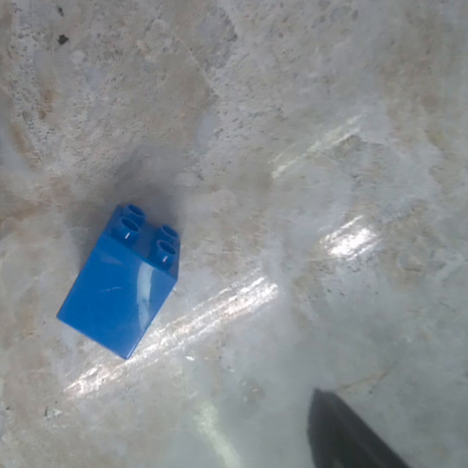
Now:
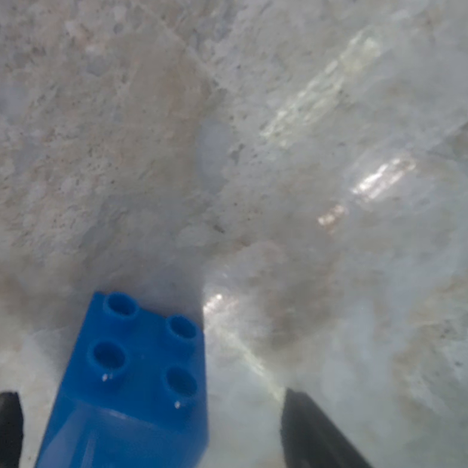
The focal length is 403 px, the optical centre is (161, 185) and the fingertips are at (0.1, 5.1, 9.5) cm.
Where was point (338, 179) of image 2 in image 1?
[272, 159]
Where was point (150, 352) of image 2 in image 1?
[151, 236]
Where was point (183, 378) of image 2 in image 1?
[169, 248]
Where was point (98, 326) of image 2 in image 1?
[122, 217]
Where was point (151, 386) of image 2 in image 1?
[150, 247]
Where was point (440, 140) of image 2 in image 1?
[328, 147]
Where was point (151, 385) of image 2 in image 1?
[150, 246]
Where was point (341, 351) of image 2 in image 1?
[262, 270]
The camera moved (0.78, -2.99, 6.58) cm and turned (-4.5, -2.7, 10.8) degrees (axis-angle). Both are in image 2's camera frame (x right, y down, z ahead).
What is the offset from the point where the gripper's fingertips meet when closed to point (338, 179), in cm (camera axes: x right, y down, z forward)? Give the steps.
Match in image 1: (272, 159)
Lens distortion: small
With the camera's turn undone = (272, 159) rotated by (4.5, 2.7, -10.8) degrees = (284, 104)
Disparity in y = 104 - 179 = -75 px
Pixels from centre = 104 - 185 = -81 px
Depth = (focal length * move down - pixels from centre * move ahead) / disparity = (403 * (-2.99) - (-81) * 6.58) / (-75) = (-1204.97 - (-532.98)) / (-75) = -671.99 / (-75) = 9.0 cm
Right of the camera = (x - centre x) * depth / focal length = (338 - 161) * 9.0 / 403 = 4.0 cm
Down from the camera = (y - centre y) * depth / focal length = (179 - 185) * 9.0 / 403 = -0.1 cm
Offset = (right, down, depth) - fingertips = (4.0, -0.1, 9.0) - (0.1, 5.1, 9.5) = (3.9, -5.2, -0.5) cm
Would closing now pinch that exact spot? no
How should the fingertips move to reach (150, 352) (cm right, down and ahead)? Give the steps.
Match in image 1: (151, 236)
Lens distortion: small
With the camera's turn undone = (151, 236) rotated by (4.5, 2.7, -10.8) degrees = (177, 203)
Disparity in y = 203 - 352 = -149 px
Pixels from centre = 203 - 185 = 18 px
Depth = (focal length * move down - pixels from centre * move ahead) / disparity = (403 * (-2.99) - 18 * 6.58) / (-149) = (-1204.97 - 118.44) / (-149) = -1323.41 / (-149) = 8.9 cm
Right of the camera: about -0.2 cm
Down from the camera: about 3.4 cm
Offset = (right, down, depth) - fingertips = (-0.2, 3.4, 8.9) - (0.1, 5.1, 9.5) = (-0.3, -1.7, -0.6) cm
Would closing now pinch that exact spot? maybe
